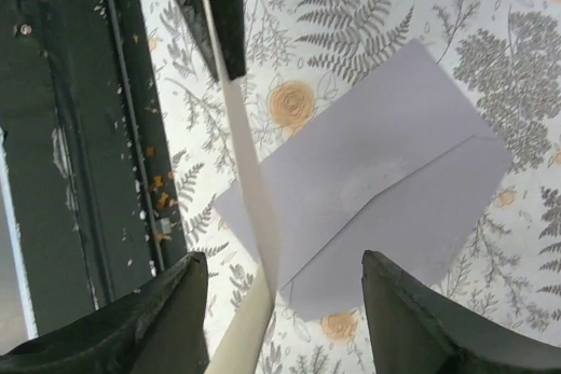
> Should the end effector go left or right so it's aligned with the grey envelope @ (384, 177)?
Right
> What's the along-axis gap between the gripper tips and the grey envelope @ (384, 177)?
0.183m
